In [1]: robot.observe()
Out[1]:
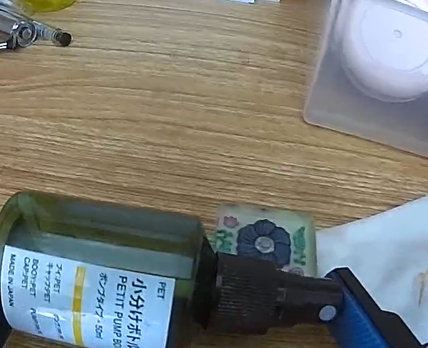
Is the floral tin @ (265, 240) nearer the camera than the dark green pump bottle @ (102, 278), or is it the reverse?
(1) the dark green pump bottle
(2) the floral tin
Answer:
1
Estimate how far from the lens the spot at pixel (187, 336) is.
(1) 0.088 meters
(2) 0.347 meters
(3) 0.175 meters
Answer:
1
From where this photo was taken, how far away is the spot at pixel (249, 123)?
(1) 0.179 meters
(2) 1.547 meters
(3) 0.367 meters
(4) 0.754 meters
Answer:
1
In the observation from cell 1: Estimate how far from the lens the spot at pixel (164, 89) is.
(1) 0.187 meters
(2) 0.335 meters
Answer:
1
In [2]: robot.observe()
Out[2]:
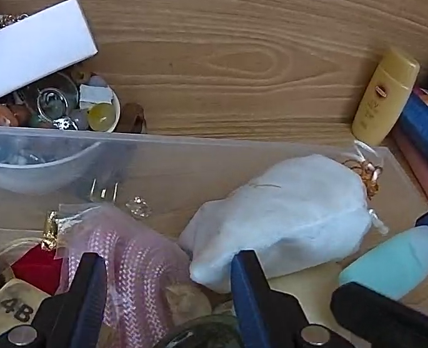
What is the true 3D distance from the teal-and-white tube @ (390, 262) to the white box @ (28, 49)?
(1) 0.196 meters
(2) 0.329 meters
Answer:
1
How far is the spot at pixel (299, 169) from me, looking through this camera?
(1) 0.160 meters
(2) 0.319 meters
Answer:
1
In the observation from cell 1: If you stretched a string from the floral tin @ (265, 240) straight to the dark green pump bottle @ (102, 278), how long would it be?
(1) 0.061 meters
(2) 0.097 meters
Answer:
1
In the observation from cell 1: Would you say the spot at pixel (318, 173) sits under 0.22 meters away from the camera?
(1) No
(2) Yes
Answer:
2
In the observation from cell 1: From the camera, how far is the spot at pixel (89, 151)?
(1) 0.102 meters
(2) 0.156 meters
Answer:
2
